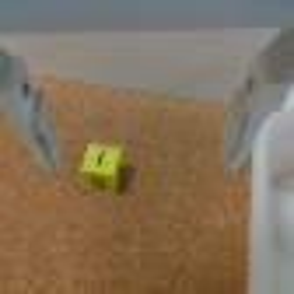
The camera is thirteen inches above the table.
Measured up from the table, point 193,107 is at zero inches.
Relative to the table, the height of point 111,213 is zero inches.
